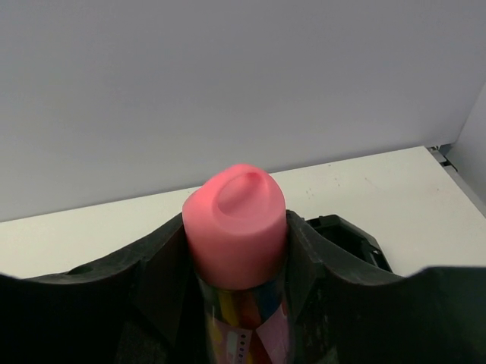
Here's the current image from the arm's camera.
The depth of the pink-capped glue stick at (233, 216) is 11.3 centimetres.
